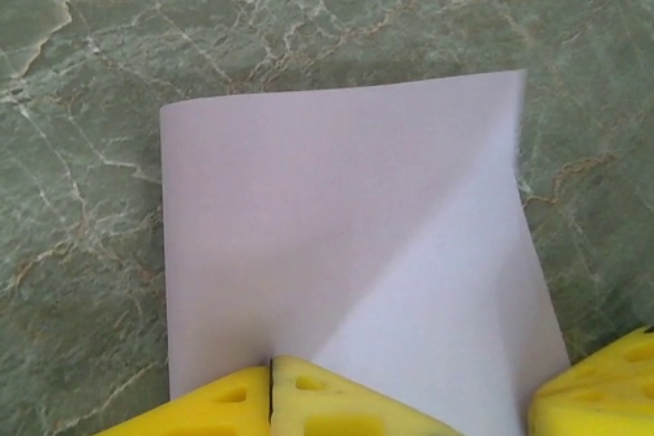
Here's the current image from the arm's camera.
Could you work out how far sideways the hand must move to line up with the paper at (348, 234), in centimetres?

1.5 centimetres right.

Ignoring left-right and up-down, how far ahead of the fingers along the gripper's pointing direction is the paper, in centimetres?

2.8 centimetres.

